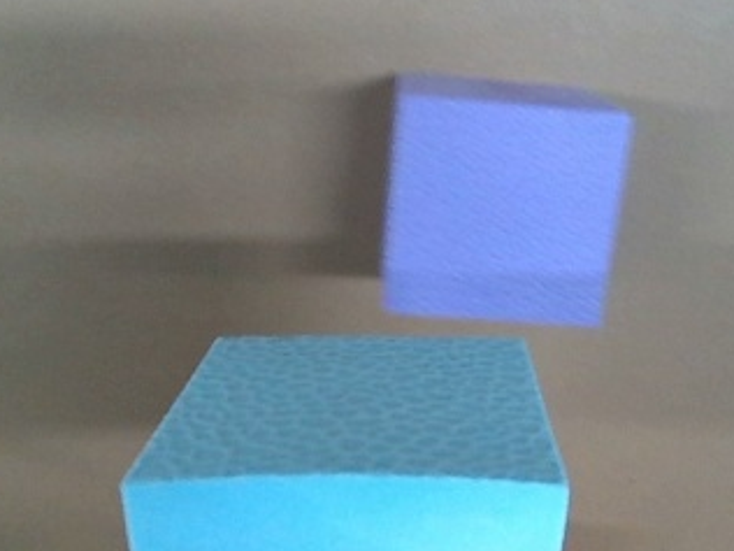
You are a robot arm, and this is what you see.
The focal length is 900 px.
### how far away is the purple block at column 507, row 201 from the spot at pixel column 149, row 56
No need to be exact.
approx. 12 cm

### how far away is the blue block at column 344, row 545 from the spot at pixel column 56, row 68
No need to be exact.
approx. 21 cm

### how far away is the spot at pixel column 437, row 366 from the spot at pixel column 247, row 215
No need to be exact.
approx. 15 cm

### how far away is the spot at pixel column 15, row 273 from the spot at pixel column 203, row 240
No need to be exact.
approx. 6 cm

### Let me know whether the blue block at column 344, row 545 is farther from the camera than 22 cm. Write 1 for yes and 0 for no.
0

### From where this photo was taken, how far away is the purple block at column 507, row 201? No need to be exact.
approx. 23 cm

